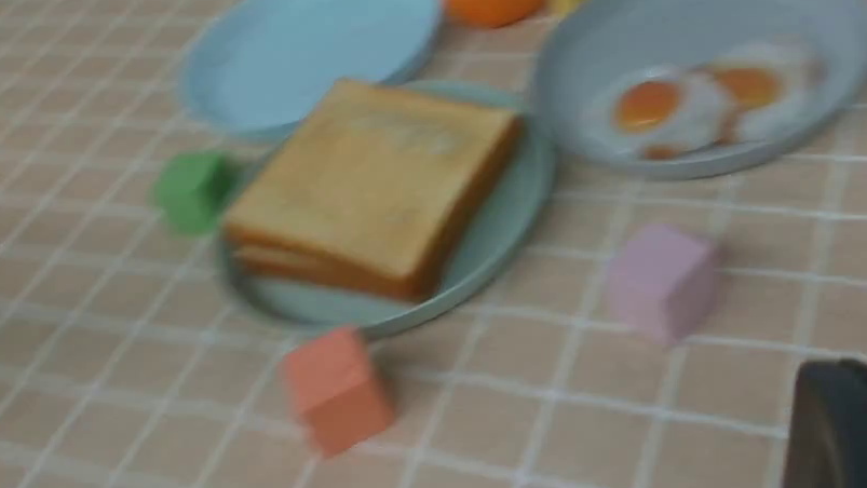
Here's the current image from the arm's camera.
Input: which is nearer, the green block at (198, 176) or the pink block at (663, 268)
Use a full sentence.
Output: Of the green block at (198, 176) and the pink block at (663, 268), the shallower in depth is the pink block.
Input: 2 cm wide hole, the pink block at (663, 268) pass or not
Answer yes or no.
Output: No
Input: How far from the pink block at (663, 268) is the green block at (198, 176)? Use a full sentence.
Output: The green block at (198, 176) and the pink block at (663, 268) are 28.1 cm apart.
